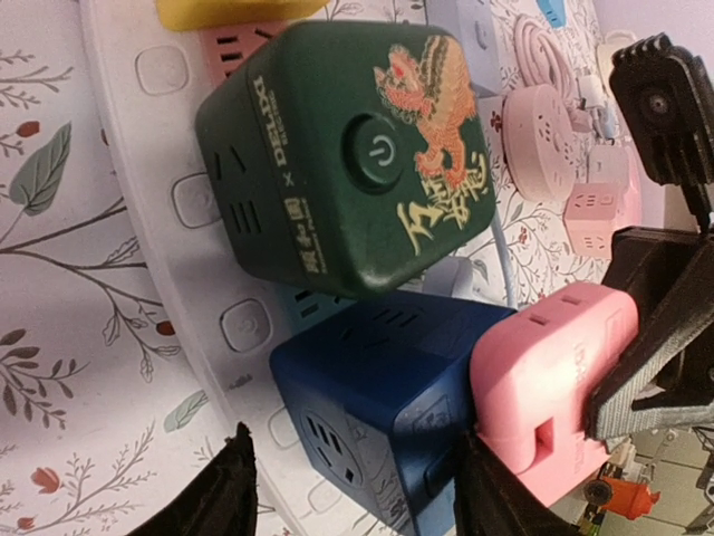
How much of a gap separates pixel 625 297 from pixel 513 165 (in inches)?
8.10

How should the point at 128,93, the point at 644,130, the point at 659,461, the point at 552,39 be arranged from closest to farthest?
1. the point at 128,93
2. the point at 644,130
3. the point at 552,39
4. the point at 659,461

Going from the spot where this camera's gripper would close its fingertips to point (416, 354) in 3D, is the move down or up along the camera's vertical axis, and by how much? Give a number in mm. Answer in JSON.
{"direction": "up", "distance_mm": 28}

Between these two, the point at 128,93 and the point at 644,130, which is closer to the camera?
the point at 128,93

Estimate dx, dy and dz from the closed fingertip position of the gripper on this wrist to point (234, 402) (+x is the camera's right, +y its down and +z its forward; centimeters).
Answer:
(-3.9, -0.7, 2.0)

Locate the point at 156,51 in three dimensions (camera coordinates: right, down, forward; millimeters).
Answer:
(-58, -63, 90)

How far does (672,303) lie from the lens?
0.293 ft

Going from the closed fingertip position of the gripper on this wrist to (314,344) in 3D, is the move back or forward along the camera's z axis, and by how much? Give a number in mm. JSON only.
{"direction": "forward", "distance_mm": 23}

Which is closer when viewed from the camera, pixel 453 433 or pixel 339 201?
pixel 339 201

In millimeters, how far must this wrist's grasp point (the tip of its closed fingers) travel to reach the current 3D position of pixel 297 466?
49

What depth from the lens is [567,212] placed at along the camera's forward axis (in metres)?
0.359

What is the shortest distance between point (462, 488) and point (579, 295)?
0.198ft

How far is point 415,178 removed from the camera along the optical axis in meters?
0.075

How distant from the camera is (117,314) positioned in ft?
0.376

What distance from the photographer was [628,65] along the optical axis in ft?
0.318

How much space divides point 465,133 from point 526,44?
0.302 m

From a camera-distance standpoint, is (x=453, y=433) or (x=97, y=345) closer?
(x=453, y=433)

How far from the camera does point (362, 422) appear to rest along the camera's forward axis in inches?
3.33

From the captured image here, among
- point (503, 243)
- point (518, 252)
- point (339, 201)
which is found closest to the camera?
point (339, 201)

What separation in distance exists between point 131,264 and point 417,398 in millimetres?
104

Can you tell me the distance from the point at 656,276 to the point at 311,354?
13.9cm

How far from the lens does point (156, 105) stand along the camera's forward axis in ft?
0.305

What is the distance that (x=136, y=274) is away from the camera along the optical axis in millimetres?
119

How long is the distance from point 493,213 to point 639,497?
3.130 feet

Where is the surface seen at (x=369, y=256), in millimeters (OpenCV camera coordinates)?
(3, -1, 69)

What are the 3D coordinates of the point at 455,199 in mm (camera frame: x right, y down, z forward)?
(23, -15, 84)

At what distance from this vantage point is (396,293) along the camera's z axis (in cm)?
13.7
